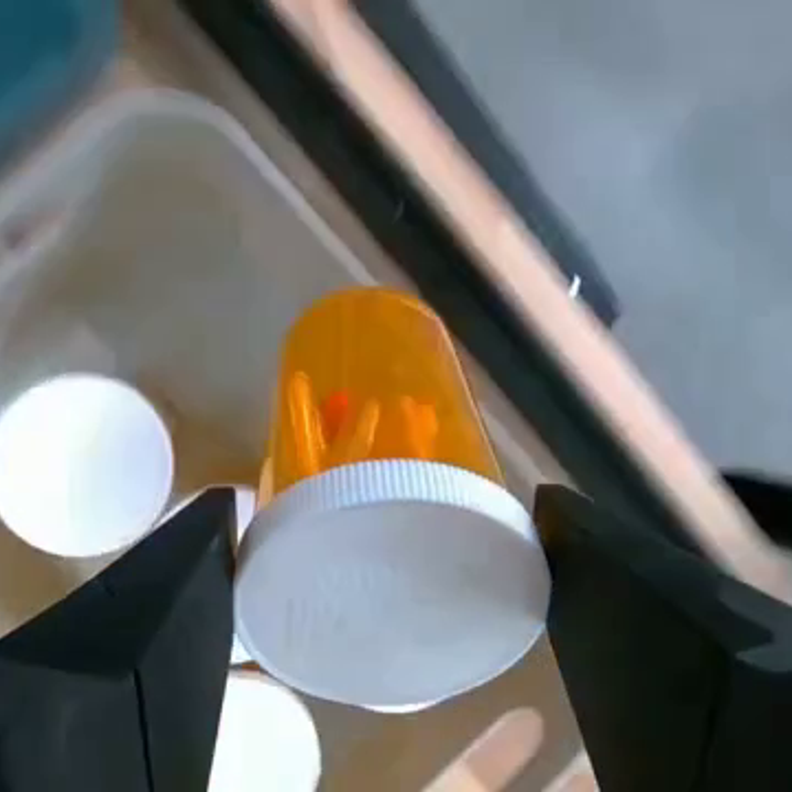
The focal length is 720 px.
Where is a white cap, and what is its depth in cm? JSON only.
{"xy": [392, 581], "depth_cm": 9.7}
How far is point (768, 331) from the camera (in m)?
1.182
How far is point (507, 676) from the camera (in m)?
0.261
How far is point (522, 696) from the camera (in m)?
0.262
